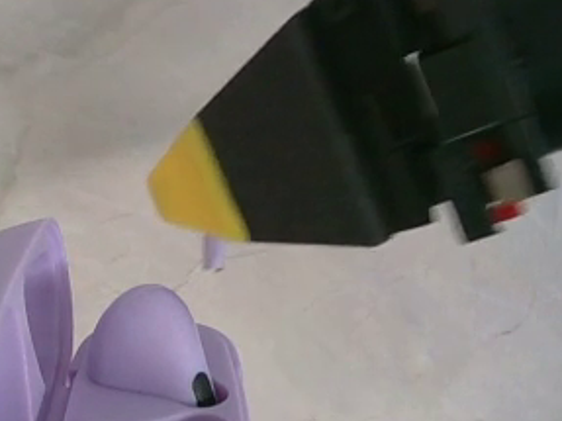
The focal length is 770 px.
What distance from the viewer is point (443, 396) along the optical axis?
16.13 inches

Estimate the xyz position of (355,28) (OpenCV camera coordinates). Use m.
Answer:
(0.017, -0.043, 0.189)

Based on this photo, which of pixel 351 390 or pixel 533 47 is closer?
pixel 533 47

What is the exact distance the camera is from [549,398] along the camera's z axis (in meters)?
0.47

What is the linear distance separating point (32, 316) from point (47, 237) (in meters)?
0.01

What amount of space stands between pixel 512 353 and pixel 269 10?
246 millimetres

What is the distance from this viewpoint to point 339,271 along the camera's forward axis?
40.5 cm

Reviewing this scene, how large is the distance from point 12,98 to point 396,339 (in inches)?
8.87

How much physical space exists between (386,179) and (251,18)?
29.4 centimetres

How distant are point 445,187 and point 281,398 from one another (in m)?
0.18

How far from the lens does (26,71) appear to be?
0.34 meters

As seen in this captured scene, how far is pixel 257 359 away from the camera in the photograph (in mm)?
343

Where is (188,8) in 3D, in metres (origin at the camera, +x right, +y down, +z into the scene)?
(-0.052, -0.113, 0.431)

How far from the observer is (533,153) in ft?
0.57

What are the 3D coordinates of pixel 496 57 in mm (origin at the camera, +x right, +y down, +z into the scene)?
(43, -31, 167)

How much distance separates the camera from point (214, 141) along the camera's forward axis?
0.20 meters

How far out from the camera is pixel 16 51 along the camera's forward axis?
0.34 metres

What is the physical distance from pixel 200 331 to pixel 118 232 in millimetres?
240

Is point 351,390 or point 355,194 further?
point 351,390

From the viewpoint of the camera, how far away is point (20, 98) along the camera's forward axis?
0.33 meters
